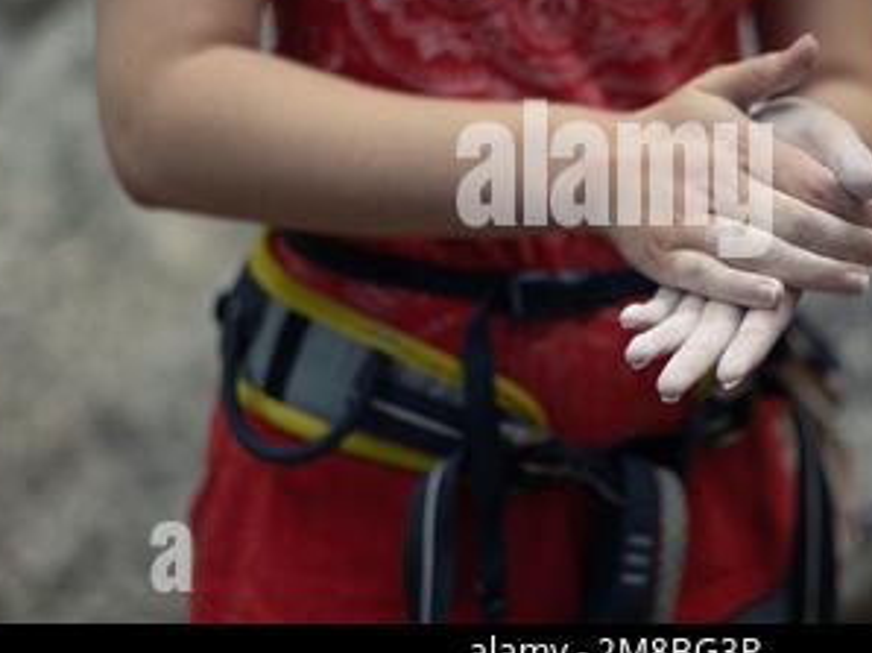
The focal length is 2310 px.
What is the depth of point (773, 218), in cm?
105.7
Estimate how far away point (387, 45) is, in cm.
116.6
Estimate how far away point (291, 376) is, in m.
1.208
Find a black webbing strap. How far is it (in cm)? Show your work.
Location: (475, 376)
Edges: (466, 270), (493, 619)
Size in the image = √((493 - 466)² + (619 - 270)²) = 350 px
Real size ≈ 18.0 cm
Distance from the camera = focal length × real size / size in the image = 2310 × 18.0 / 350 = 118.8 cm
